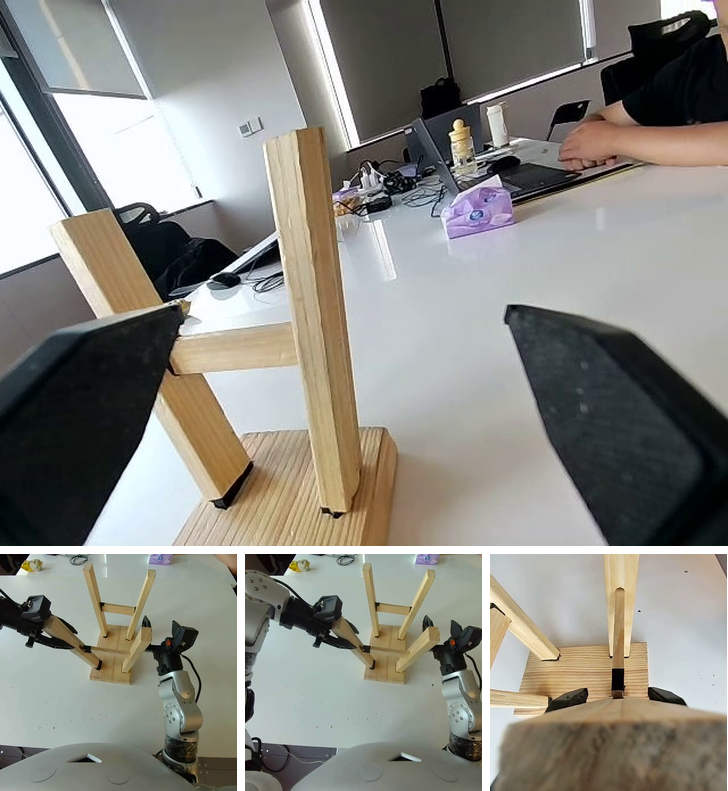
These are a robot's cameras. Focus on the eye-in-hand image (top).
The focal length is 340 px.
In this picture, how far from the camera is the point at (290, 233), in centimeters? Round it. 16 cm
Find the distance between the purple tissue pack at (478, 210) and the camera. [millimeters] 638 mm
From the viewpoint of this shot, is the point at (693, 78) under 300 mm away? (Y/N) N
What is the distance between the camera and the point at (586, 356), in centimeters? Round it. 6 cm
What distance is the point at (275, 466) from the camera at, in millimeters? 249 mm
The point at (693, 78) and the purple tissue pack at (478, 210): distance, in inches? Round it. 21 in
